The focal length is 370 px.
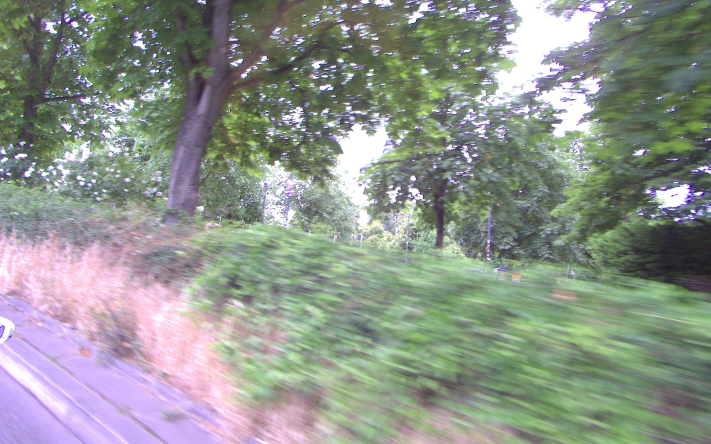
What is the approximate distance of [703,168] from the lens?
777 cm

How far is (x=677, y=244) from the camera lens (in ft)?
33.2

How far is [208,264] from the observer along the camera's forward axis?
3114mm

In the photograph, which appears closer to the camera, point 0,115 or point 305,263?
point 305,263

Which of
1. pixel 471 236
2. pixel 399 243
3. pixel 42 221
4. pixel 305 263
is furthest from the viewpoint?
pixel 399 243

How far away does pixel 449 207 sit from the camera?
10.6m

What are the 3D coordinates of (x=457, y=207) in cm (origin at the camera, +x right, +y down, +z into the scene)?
(363, -85, 1323)

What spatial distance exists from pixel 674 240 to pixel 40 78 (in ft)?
55.3

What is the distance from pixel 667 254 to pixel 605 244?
12.0ft

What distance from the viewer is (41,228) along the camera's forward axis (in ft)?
15.3

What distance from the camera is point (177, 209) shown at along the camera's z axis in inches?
207

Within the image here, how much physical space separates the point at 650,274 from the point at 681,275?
5.74 feet

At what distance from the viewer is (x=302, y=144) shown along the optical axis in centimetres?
780

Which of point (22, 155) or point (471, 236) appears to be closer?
point (22, 155)

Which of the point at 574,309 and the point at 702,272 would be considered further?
the point at 574,309

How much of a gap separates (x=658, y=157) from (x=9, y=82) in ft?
41.0

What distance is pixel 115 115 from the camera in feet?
33.4

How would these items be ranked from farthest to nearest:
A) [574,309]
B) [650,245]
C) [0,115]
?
1. [574,309]
2. [650,245]
3. [0,115]

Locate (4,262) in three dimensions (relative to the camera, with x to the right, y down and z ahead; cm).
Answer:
(-449, 38, 465)

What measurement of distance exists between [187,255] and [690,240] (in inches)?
483

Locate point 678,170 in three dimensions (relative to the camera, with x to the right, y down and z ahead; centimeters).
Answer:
(787, -146, 893)

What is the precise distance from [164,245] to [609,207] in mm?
11551

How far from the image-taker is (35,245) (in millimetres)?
4668
